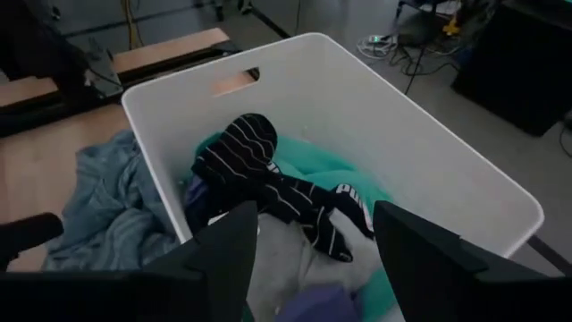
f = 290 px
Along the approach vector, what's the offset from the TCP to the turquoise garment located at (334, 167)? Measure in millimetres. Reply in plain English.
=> The approach-axis offset between the TCP and the turquoise garment located at (334, 167) is 345 millimeters.
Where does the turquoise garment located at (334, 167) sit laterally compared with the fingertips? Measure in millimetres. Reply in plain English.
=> Lining my fingers up with the turquoise garment located at (334, 167) takes a sideways move of 63 millimeters right.
